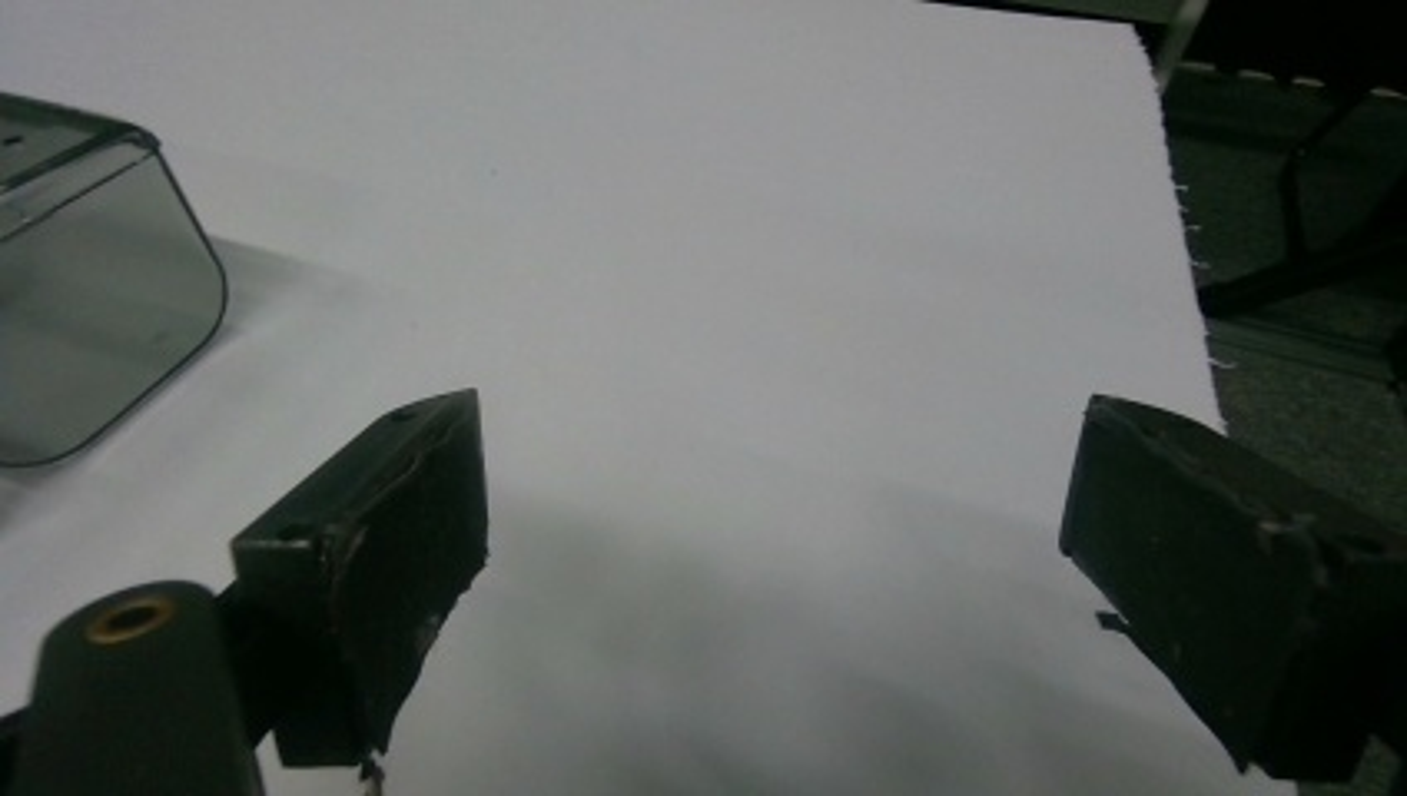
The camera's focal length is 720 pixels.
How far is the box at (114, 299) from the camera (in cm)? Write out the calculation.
Real size ≈ 6.2 cm
Opposite edges: (114, 121), (114, 419)
Apparent size = 419 - 121 = 298 px
Depth = focal length * real size / apparent size = 720 * 6.2 / 298 = 15.0 cm
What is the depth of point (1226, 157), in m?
1.50
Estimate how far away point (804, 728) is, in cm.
11.8
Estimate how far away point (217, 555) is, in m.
0.14
